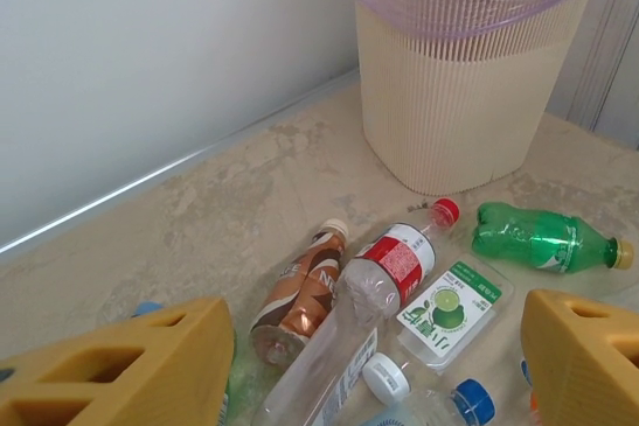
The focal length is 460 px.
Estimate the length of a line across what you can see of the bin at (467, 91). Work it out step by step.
Physical size: about 23.8 cm
Opposite edges: (356, 20), (559, 72)
Apparent size = sqrt((559 - 356)^2 + (72 - 20)^2) = 210 px
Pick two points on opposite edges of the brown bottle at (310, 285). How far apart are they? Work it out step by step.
Physical size: about 15.7 cm
Opposite edges: (261, 358), (348, 229)
Apparent size = sqrt((348 - 261)^2 + (358 - 229)^2) = 156 px
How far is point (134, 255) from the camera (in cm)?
49.8
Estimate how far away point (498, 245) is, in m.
0.48
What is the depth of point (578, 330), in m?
0.07
